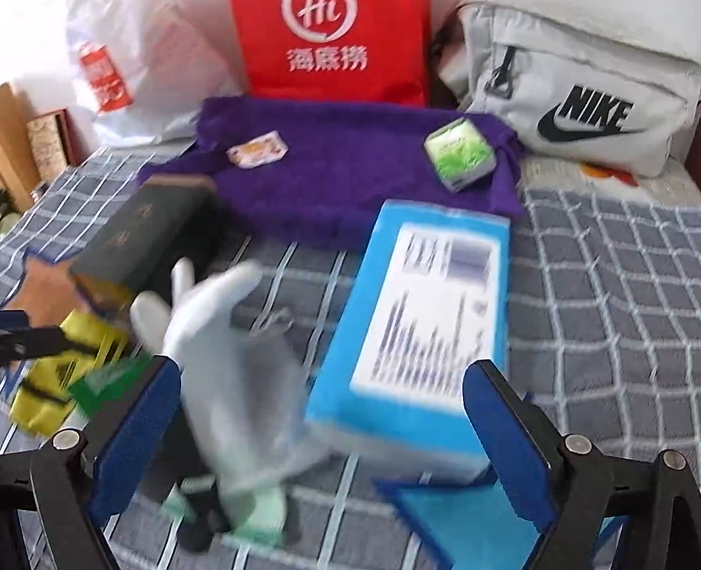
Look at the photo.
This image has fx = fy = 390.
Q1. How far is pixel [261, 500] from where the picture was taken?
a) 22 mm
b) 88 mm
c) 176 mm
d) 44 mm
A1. c

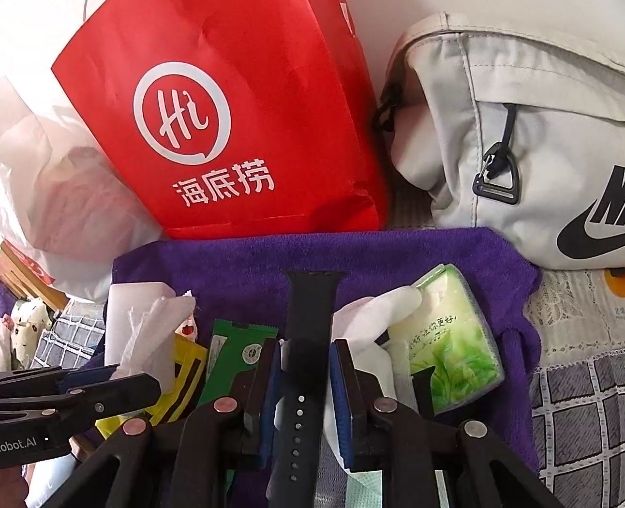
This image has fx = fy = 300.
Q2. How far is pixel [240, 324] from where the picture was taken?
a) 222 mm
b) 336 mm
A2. a

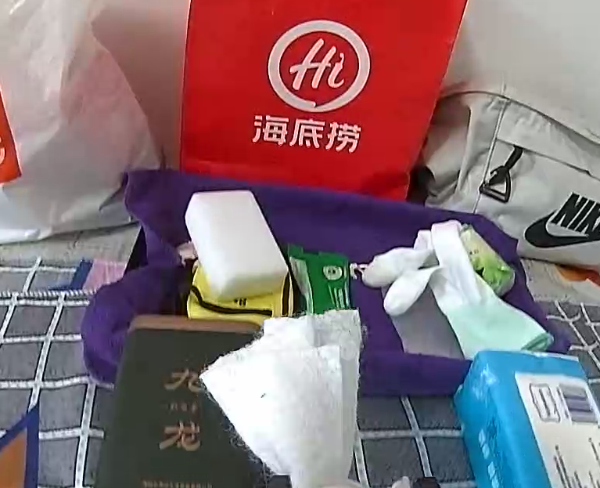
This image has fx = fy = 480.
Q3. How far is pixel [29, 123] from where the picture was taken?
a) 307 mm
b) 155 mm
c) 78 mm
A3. a

